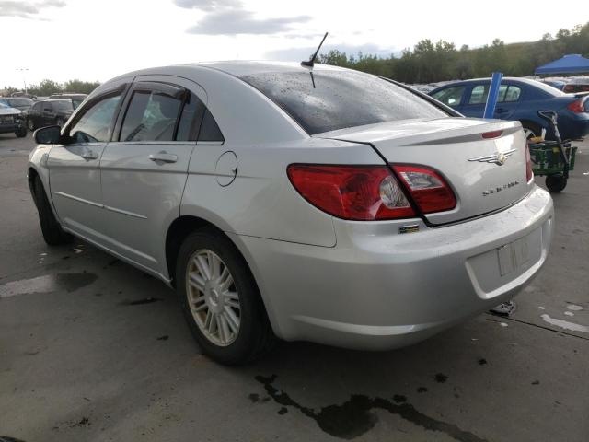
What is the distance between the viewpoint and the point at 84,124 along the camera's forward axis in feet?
13.2

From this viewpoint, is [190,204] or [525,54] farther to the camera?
[525,54]

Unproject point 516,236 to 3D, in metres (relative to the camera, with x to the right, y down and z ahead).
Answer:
(1.01, 0.07, 2.36)

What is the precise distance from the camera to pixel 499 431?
2.18 m

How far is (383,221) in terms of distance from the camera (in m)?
2.04

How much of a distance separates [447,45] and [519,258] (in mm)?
78110

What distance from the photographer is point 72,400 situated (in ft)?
8.24

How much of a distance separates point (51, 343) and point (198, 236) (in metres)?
1.22

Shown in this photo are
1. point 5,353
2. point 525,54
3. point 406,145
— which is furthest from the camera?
point 525,54

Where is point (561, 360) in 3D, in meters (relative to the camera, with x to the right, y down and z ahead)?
(1.40, 0.73, 2.71)

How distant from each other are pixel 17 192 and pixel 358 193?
7747 mm

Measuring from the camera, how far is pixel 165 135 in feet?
9.98

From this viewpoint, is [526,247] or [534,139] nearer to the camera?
[526,247]

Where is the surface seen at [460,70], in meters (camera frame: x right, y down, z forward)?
(21.77, -19.72, 67.88)

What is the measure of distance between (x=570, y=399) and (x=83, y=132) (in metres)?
3.64

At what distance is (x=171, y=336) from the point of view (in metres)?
3.15

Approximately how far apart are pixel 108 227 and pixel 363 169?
87.5 inches

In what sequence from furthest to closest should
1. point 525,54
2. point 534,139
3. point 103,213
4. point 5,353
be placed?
point 525,54
point 534,139
point 103,213
point 5,353

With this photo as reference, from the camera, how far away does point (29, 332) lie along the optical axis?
10.7ft

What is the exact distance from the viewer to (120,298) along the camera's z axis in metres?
3.74

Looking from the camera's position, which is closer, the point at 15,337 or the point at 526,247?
the point at 526,247

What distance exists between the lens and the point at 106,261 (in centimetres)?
459

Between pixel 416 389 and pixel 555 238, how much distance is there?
3089 mm
